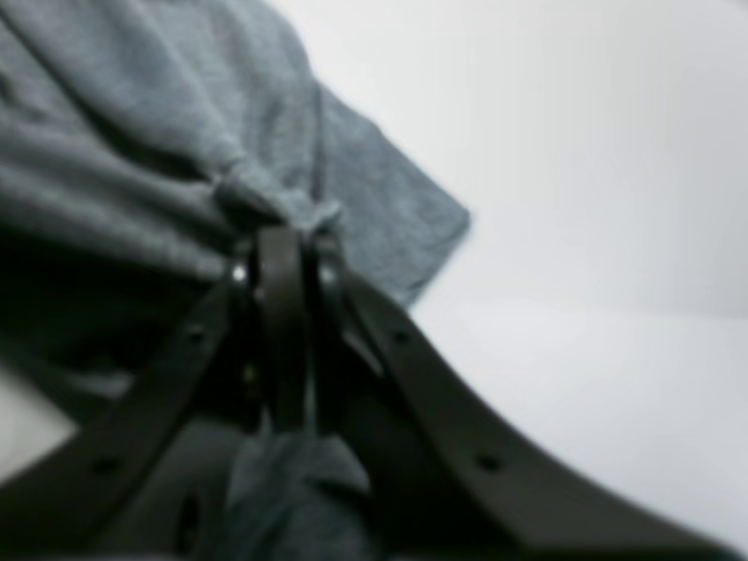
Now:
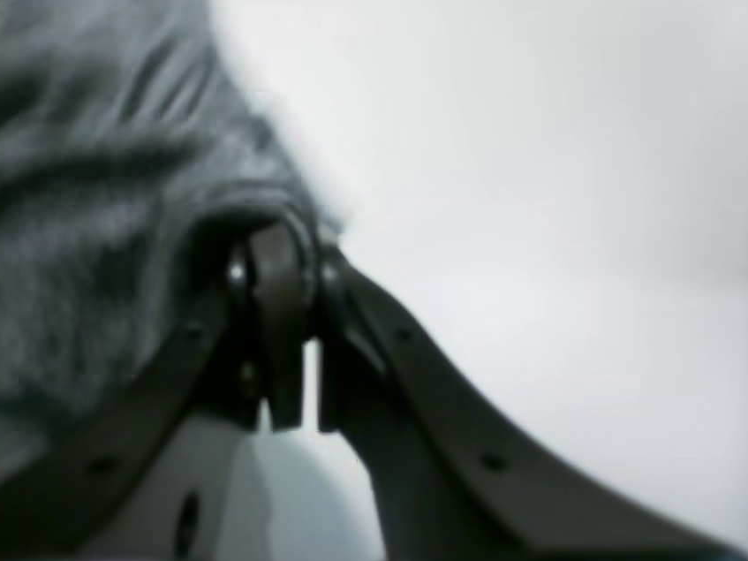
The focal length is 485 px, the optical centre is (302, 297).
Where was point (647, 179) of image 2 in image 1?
[711, 214]
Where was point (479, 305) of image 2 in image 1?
[553, 341]
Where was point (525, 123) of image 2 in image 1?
[587, 160]
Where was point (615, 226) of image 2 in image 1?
[682, 261]
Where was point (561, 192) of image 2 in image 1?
[626, 228]
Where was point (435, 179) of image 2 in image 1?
[504, 217]
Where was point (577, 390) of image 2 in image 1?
[653, 427]
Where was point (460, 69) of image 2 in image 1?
[522, 109]
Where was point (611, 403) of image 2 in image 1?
[688, 439]
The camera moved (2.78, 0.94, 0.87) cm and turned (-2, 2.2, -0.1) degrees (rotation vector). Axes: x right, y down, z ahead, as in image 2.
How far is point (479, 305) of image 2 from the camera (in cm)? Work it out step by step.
Match in image 1: (553, 341)
Lens distortion: small
With the camera's turn undone = (553, 341) rotated by (2, -2.2, 0.1) degrees = (529, 324)
Parallax in x = 529 - 479 = 50 px
Pixels from centre = 529 - 302 = 227 px
Depth = (focal length * move right - pixels from centre * move ahead) / parallax = (485 * 2.78 - 227 * 0.87) / 50 = (1348.3 - 197.49) / 50 = 1150.81 / 50 = 23.0 cm
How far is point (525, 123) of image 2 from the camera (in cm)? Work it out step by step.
Match in image 1: (587, 160)
Lens distortion: small
With the camera's turn undone = (587, 160) rotated by (2, -2.2, 0.1) degrees = (566, 145)
Parallax in x = 566 - 525 = 41 px
Pixels from centre = 566 - 302 = 264 px
Depth = (focal length * move right - pixels from centre * move ahead) / parallax = (485 * 2.78 - 264 * 0.87) / 41 = (1348.3 - 229.68) / 41 = 1118.62 / 41 = 27.3 cm
